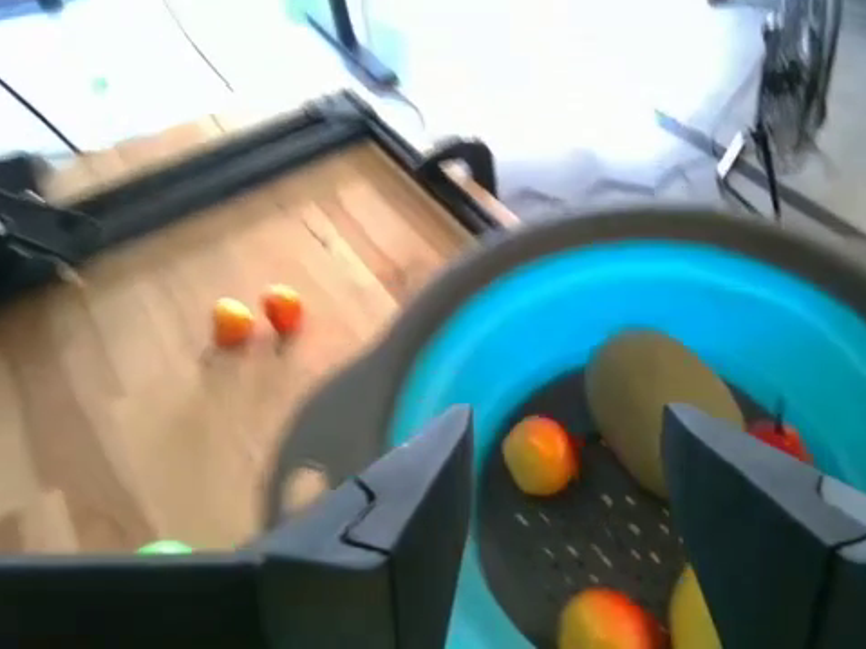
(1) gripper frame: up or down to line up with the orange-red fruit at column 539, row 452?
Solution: It's down.
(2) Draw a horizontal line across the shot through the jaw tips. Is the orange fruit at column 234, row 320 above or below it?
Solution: The orange fruit at column 234, row 320 appears above the jaw tips in the shot.
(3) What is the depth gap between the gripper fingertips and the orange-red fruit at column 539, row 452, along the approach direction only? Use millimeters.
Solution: 99 millimeters in the pointing direction.
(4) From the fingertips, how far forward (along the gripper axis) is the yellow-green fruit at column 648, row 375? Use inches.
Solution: Around 4 inches forward.
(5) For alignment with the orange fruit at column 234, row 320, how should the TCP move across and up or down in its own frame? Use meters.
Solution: It's 0.24 meters left and 0.10 meters down in the gripper's frame.
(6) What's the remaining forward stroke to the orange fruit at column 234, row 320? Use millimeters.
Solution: Roughly 332 millimeters ahead of the tips.
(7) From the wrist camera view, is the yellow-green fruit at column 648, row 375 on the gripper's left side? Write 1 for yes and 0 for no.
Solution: 0
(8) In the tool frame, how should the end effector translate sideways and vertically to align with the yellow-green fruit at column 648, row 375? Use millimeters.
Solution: You'd move 37 millimeters right and 40 millimeters down.
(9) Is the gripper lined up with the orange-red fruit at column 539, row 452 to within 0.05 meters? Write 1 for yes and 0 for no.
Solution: 0
